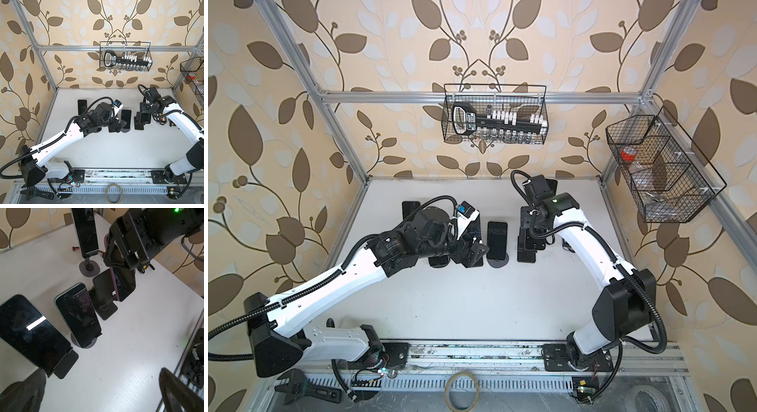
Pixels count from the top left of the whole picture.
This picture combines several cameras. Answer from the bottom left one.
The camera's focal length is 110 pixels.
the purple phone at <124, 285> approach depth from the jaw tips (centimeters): 21
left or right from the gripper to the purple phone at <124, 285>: right
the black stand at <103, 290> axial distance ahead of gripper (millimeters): 253
